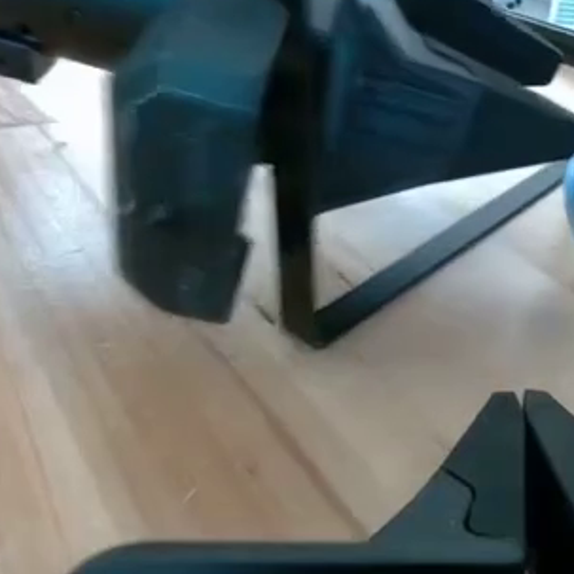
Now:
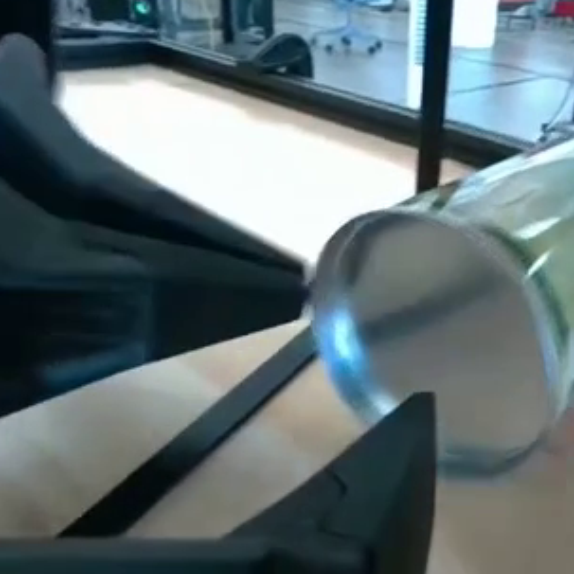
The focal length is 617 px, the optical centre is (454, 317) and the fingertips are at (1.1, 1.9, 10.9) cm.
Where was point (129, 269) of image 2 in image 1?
[466, 75]
